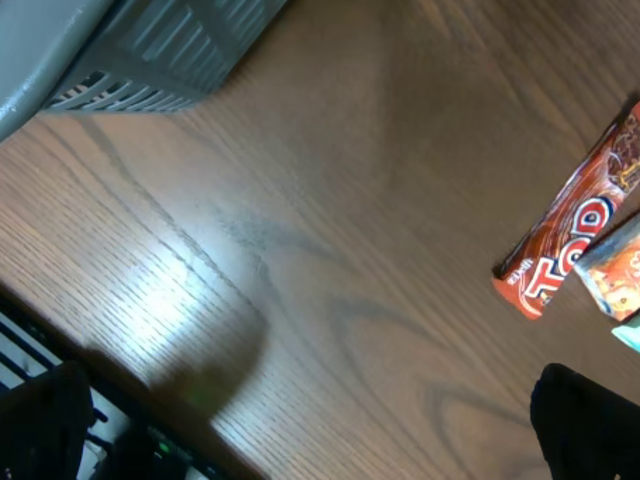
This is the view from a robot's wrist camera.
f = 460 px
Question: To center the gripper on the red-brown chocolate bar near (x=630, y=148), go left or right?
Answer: Right

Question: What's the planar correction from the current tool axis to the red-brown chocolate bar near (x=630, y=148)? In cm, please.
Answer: Right by 23.8 cm, down by 2.3 cm

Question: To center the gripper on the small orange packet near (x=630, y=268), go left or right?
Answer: Right

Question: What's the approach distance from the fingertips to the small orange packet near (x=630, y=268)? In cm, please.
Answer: Roughly 21.7 cm

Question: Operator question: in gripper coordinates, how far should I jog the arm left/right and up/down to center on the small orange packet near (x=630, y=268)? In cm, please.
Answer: Right by 23.7 cm, down by 10.2 cm

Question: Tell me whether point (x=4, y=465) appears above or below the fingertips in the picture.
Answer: Below

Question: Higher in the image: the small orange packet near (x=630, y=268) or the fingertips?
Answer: The small orange packet near (x=630, y=268)

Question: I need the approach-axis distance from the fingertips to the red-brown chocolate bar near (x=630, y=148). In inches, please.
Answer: Roughly 10.2 in

